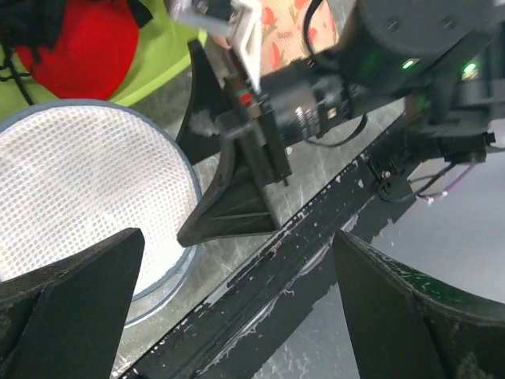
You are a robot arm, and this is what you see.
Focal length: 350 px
(1) How far forward, along the gripper's axis, is the green tray @ (161, 59) from the tips of the jaws, in centimetres? A rough figure will do.
Solution: 29
(2) Work out how far left or right the green tray @ (161, 59) is from the claw. Report lengths in centimetres. A rough figure will do.
Solution: left by 10
